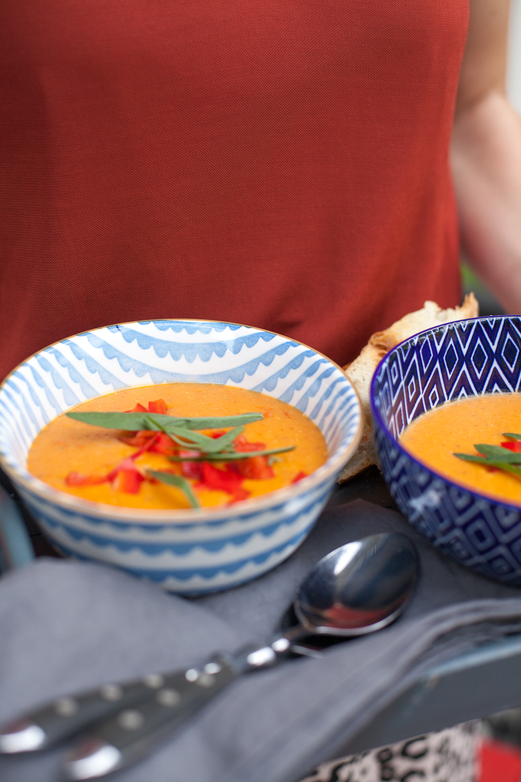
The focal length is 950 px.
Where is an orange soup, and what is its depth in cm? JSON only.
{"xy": [177, 449], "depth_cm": 35.3}
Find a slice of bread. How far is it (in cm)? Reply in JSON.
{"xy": [376, 356], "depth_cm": 44.5}
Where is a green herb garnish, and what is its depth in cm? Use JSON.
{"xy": [163, 422], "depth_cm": 36.4}
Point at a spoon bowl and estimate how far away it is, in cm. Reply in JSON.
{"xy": [359, 586], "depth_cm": 32.7}
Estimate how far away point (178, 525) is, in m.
0.295
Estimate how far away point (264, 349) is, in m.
0.410
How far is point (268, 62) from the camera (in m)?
0.431
